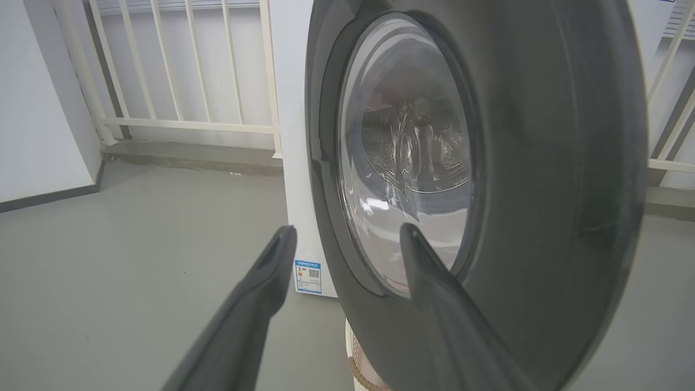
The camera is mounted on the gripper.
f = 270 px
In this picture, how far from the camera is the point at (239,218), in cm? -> 101.9 cm.
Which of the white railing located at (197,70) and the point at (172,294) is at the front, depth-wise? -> The point at (172,294).
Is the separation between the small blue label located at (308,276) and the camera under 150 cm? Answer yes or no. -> Yes.
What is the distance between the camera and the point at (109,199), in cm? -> 113.2 cm.
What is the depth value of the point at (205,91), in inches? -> 51.8 in.
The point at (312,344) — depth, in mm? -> 583 mm.
